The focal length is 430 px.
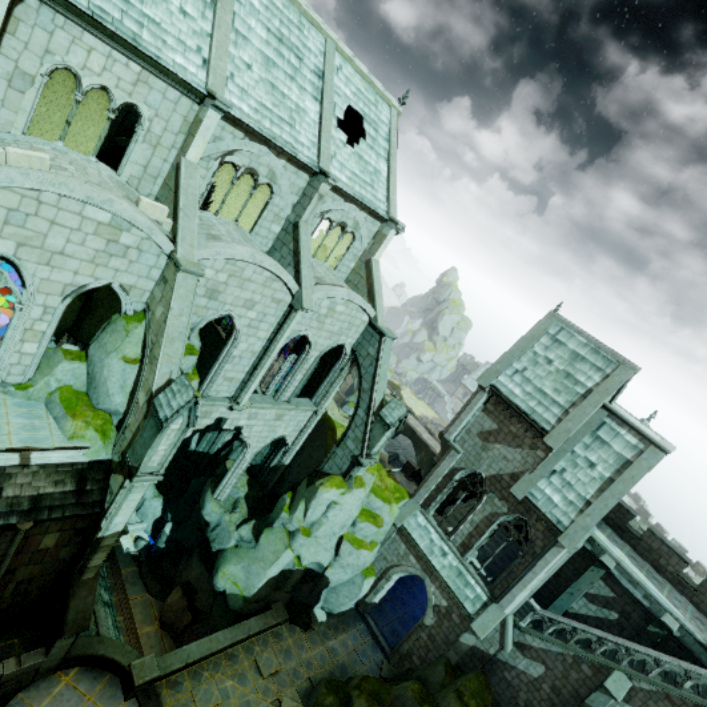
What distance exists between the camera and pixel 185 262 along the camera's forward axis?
14.5m

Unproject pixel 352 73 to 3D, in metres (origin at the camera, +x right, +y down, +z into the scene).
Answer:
(-0.03, -15.18, 22.39)

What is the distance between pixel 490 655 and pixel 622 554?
8.92 metres

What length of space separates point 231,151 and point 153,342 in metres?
8.52

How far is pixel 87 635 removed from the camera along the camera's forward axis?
18042 millimetres

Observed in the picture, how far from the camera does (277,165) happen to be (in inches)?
739

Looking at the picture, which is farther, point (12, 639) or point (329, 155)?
point (329, 155)

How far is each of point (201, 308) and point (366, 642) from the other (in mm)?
21723

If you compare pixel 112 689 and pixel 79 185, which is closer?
pixel 79 185

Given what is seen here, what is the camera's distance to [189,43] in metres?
15.0

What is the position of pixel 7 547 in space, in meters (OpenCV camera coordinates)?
(-10.39, 5.81, 13.61)

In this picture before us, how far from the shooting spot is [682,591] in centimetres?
2316

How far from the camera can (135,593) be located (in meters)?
28.6

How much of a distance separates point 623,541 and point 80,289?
30.2 metres

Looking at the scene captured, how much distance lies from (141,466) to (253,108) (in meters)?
14.1

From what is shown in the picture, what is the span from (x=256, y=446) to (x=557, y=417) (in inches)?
650

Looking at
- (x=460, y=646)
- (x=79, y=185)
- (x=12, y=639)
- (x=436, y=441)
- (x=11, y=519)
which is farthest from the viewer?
(x=436, y=441)

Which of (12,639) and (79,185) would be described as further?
(12,639)

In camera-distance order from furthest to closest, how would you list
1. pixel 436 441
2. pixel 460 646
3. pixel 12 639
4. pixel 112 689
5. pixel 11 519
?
pixel 436 441 > pixel 460 646 > pixel 112 689 > pixel 12 639 > pixel 11 519

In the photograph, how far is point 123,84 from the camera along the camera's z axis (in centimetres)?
1397

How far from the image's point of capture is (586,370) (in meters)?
22.6

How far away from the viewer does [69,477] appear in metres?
14.4

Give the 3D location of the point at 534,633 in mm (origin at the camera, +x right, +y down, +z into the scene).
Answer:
(9261, 14152, 21966)
